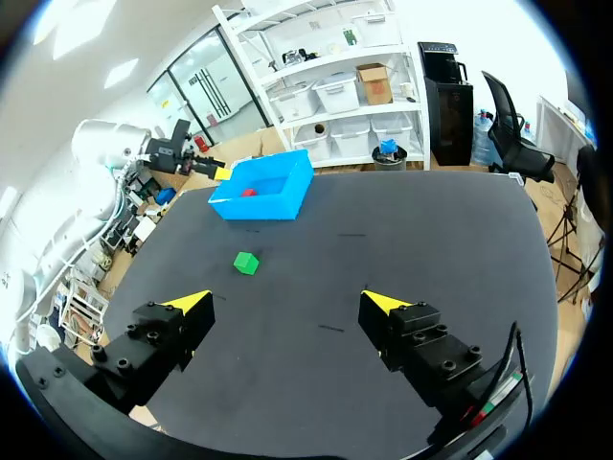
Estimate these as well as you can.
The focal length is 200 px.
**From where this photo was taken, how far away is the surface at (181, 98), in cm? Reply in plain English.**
It's roughly 321.4 centimeters from the lens.

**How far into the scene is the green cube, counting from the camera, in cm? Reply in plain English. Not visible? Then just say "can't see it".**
34.9 centimeters.

